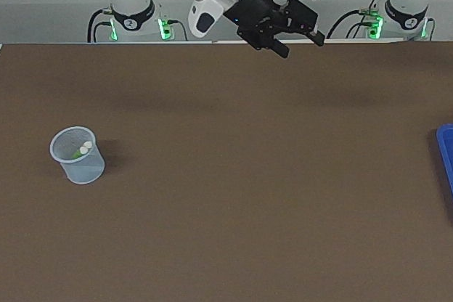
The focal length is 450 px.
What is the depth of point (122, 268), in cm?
87.4
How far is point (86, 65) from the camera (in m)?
1.181
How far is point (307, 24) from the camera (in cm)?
71.5
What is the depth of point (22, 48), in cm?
121.2
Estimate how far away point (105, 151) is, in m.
1.028
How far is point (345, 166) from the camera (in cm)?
101.8
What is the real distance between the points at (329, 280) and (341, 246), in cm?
7.4
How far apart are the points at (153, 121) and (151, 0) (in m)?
0.432
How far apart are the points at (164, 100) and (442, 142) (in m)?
0.680
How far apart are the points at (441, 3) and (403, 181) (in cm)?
125.0
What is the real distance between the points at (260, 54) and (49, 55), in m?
0.570
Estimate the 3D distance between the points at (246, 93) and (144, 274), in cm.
49.7
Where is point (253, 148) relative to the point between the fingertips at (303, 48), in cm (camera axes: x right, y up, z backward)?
-10.0, -19.1, -24.0
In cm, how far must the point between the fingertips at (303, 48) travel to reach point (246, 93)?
36.2
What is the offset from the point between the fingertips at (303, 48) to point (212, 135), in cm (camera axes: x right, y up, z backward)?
-20.0, -16.1, -25.8
